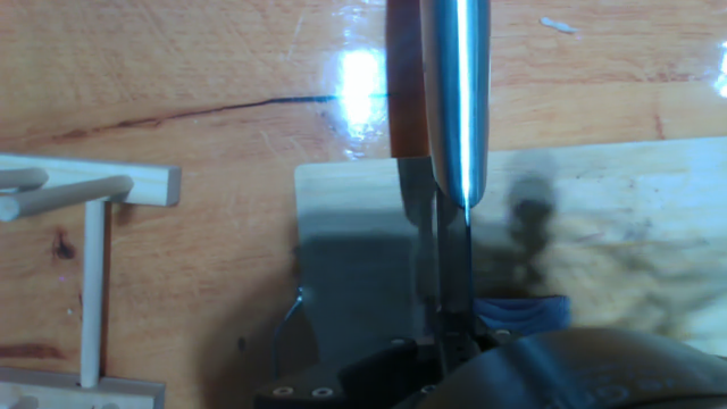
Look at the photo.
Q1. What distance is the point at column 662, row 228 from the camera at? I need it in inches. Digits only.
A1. 11.0

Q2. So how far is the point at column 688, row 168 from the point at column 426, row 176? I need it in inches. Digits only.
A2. 5.5

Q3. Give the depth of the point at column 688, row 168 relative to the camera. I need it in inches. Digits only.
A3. 10.9

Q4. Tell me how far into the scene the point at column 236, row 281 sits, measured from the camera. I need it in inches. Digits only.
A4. 11.4

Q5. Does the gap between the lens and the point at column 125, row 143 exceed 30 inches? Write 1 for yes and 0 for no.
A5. 0

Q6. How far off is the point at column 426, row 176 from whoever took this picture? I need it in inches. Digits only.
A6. 11.1

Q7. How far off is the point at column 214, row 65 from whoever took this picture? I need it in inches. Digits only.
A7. 10.8

